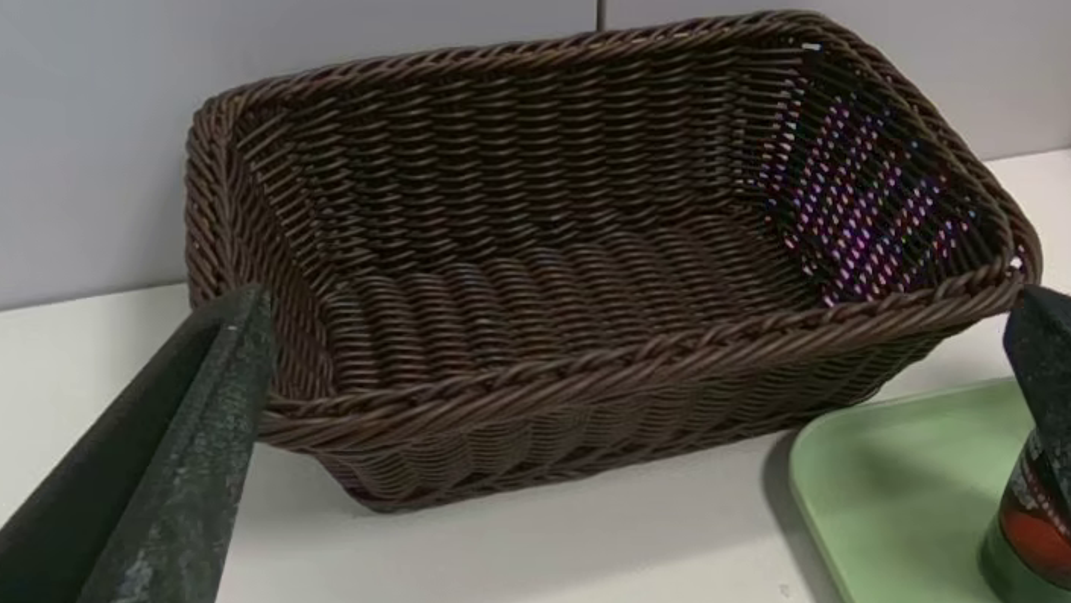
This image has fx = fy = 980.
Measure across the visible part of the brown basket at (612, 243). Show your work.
True size: about 18.7 cm
Opposite edges: (570, 38), (650, 458)
Apparent size = sqrt((650 - 570)^2 + (458 - 38)^2) = 428 px
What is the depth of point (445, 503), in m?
0.388
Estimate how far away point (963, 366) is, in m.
0.443
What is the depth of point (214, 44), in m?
0.404
